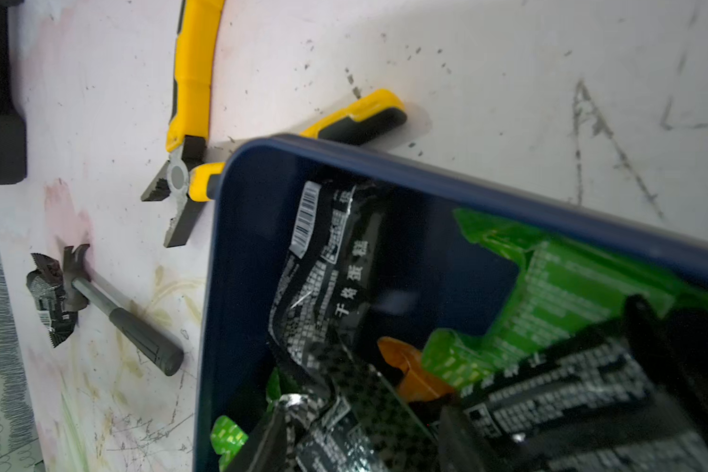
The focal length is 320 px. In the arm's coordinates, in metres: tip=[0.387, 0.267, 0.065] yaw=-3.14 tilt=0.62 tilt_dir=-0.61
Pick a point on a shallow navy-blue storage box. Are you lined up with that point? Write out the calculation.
Shallow navy-blue storage box: at (459, 278)
Where the gripper would land, going straight down: (362, 426)
Gap right in the picture: about 0.017 m
Gap up in the picture: about 0.038 m
Picture right, in the arm's axes = (cos(yaw), sin(yaw)) = (cos(-3.14), sin(-3.14)) = (-1.000, -0.002)
Picture up, in the arm's axes = (-sin(yaw), cos(yaw)) = (0.002, -1.000)
Move = gap right * picture right + gap up * picture up = 0.017 * (-1.000, -0.002) + 0.038 * (0.002, -1.000) = (-0.017, -0.038) m
New position = tip + move = (0.387, 0.267) + (-0.017, -0.038) = (0.370, 0.229) m
Distance to move = sqrt((-0.017)^2 + (-0.038)^2) = 0.042 m
Lined up (within 0.02 m)? 0.042 >= 0.02, so no
